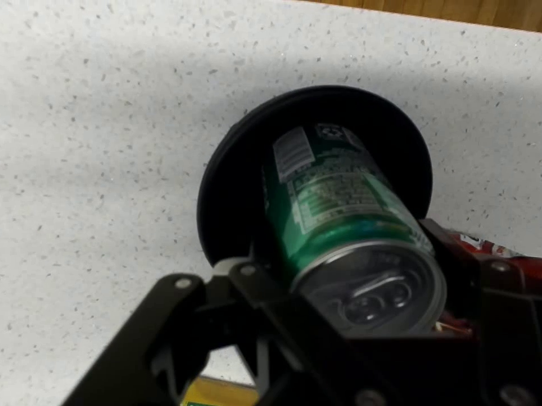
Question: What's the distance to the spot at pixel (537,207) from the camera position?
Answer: 32.3 cm

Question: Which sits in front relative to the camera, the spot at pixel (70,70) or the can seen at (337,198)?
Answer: the can seen at (337,198)

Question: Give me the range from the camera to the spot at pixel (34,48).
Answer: 20.4 cm

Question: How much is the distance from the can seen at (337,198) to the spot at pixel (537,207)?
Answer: 25.0 cm

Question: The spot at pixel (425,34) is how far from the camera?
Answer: 24.2 cm

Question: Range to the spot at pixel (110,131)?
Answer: 22.9 cm

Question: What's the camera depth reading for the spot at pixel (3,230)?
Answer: 24.1 cm

